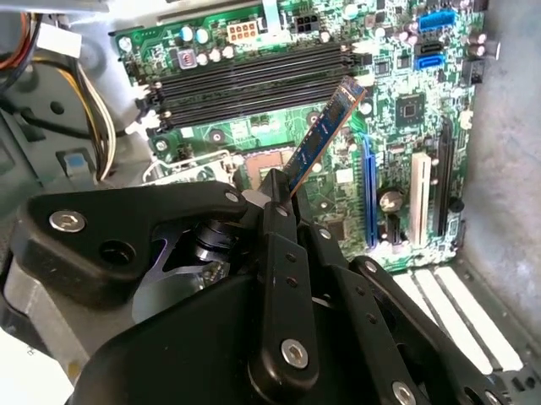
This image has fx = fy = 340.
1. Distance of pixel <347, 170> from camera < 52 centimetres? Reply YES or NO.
YES
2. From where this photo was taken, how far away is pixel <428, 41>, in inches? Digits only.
8.9
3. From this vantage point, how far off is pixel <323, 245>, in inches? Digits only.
4.5
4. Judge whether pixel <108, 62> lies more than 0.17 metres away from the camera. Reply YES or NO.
YES
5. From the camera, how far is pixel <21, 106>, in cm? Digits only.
25.0
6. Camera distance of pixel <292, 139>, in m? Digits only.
0.259
